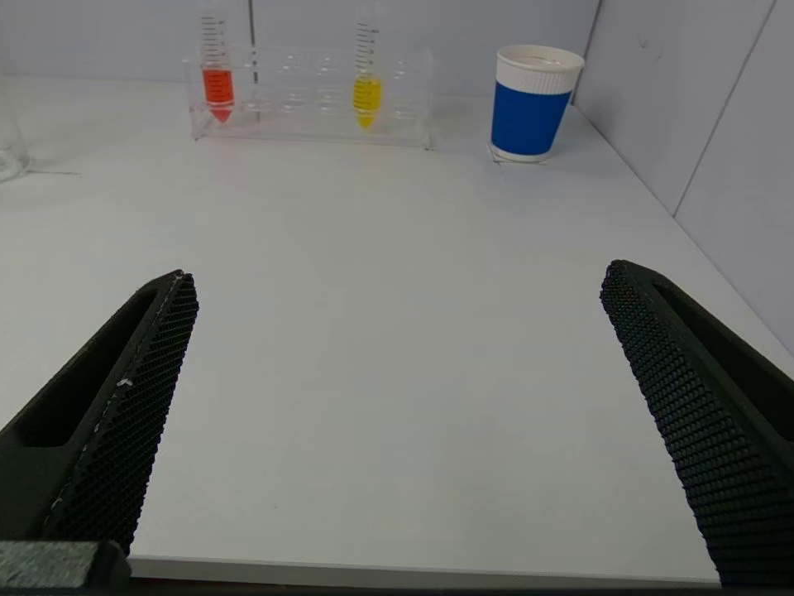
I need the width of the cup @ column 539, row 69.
6.3 cm
